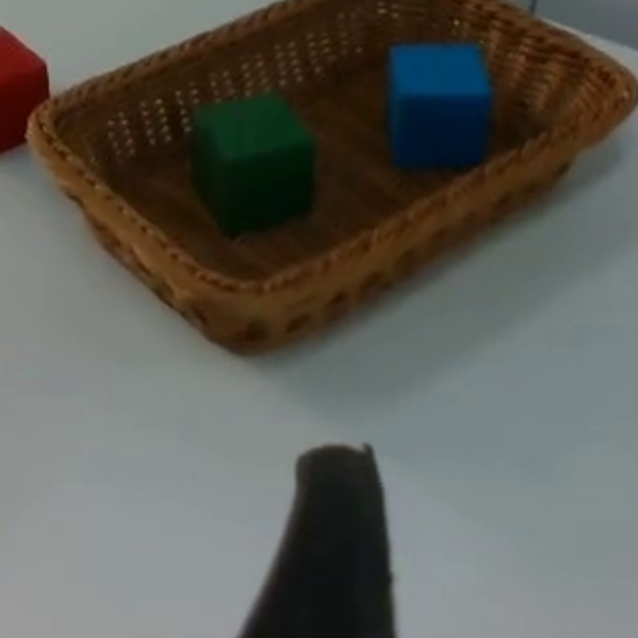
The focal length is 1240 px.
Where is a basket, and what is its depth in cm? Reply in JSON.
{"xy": [308, 294], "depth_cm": 54.2}
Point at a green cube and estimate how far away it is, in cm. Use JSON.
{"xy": [251, 160], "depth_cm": 61.5}
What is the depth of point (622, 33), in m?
0.836
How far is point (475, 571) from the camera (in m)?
0.505
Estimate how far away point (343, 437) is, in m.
0.557
